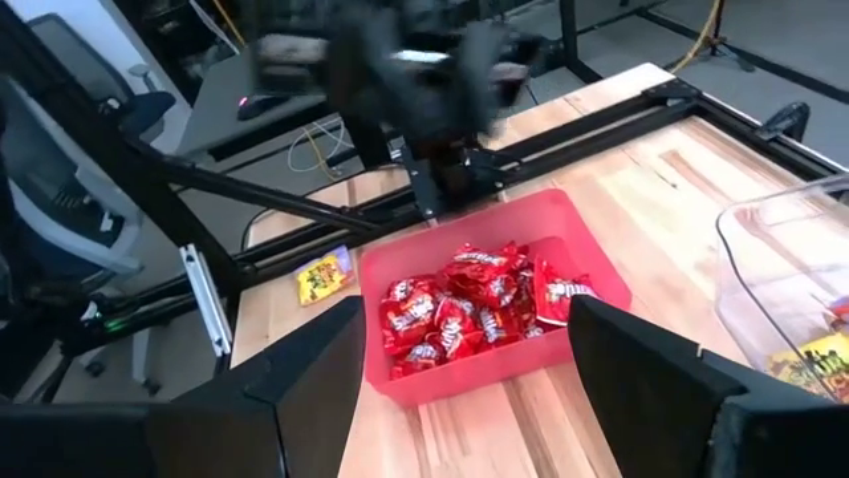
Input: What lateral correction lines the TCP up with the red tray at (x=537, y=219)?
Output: It's 11.5 cm right.
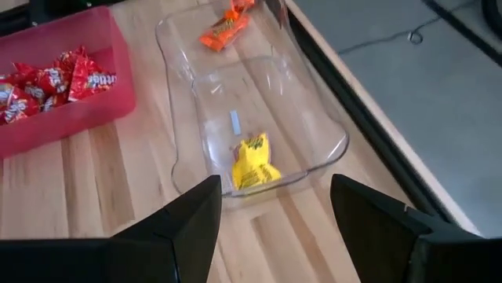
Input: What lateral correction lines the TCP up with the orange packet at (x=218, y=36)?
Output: It's 7.6 cm left.
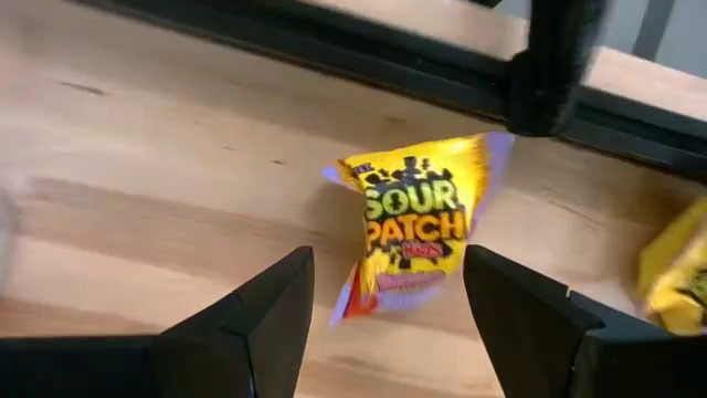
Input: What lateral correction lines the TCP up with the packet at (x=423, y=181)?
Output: It's 1.2 cm right.
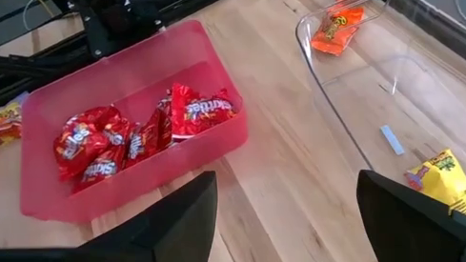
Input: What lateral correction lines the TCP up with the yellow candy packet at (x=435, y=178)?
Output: It's 15.0 cm right.
